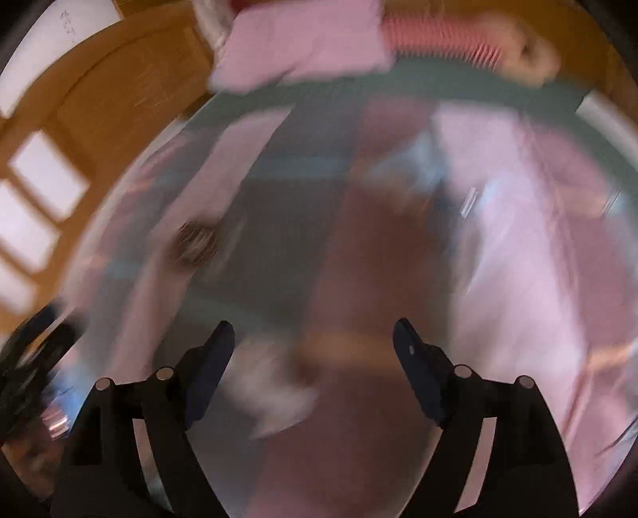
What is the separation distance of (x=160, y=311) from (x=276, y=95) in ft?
1.797

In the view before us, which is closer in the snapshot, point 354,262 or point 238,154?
point 354,262

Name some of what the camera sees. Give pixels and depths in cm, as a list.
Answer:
- pale white scrap (275, 394): 17.9 cm

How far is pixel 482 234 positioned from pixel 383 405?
7.15 inches

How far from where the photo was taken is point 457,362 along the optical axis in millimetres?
157

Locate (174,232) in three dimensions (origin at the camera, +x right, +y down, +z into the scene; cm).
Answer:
(-20.3, -3.8, 30.9)

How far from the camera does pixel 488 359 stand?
0.147 meters

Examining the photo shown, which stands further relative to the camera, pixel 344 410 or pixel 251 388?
pixel 251 388

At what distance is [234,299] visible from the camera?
23.6 centimetres

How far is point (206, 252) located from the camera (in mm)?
279

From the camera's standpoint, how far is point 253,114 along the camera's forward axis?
47.1 cm

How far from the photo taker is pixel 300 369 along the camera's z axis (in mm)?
187

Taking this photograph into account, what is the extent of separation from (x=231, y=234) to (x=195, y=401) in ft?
0.781

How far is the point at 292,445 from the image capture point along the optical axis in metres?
0.153

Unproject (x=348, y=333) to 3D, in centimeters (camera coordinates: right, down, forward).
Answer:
(2.6, 6.1, 19.4)

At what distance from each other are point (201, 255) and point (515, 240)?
0.350m

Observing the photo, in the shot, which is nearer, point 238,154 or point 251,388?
point 251,388

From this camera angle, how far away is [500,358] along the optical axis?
0.470 ft
